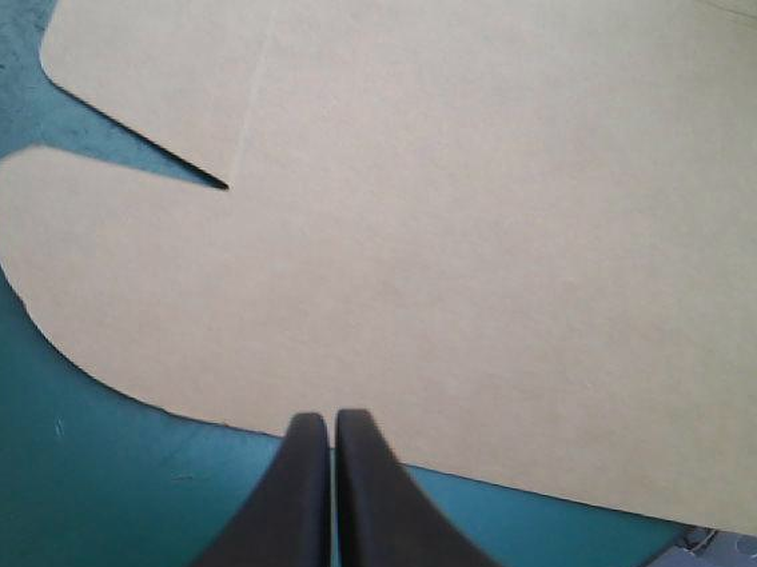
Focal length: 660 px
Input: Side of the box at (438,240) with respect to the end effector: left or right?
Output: right
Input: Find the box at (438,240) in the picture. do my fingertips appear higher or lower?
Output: lower
